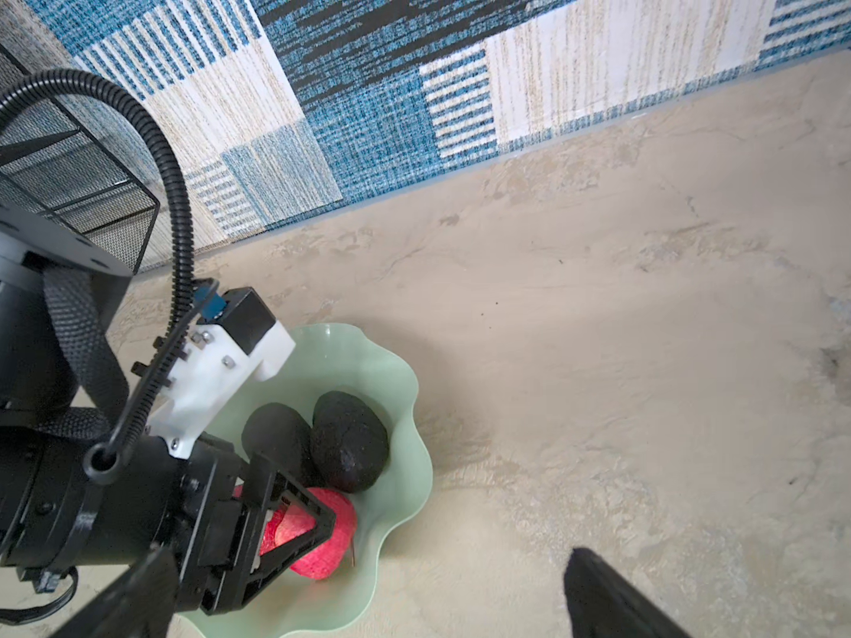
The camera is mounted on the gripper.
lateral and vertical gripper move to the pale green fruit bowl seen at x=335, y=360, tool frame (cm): 2.7 left; 8.0 down
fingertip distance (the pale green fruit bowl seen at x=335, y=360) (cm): 26.4
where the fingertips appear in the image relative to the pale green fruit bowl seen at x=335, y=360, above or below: below
